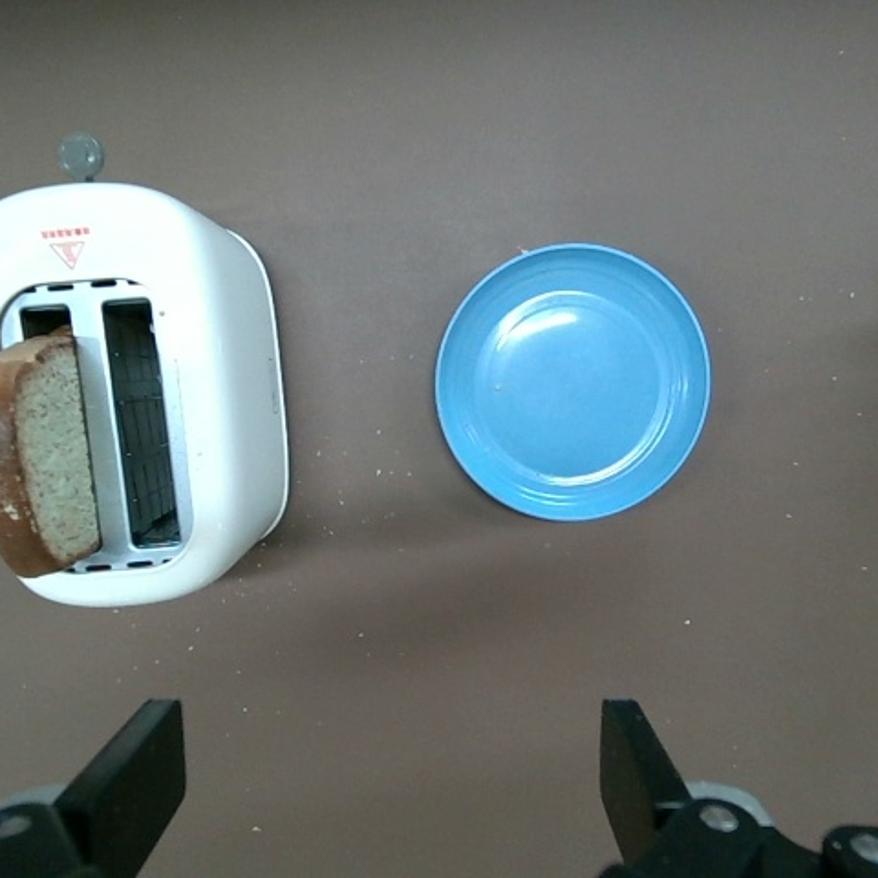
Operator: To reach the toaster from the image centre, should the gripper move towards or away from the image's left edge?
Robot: towards
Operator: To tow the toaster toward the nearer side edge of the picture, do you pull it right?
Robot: no
